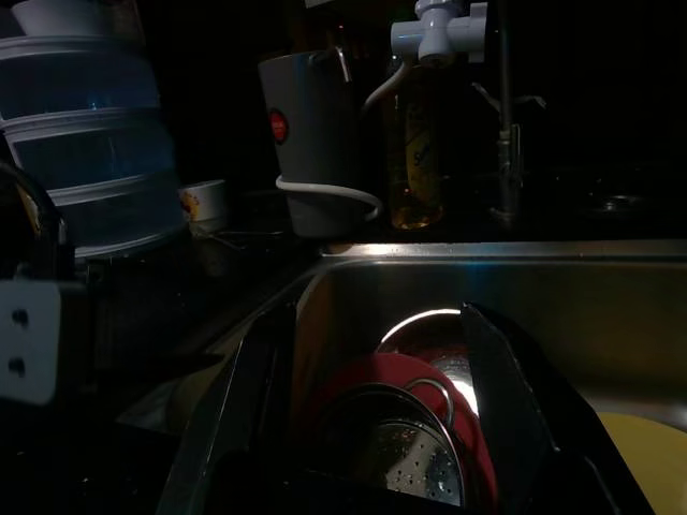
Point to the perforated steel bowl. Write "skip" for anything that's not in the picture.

(403, 452)

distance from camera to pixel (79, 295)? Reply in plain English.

Roughly 0.162 metres.

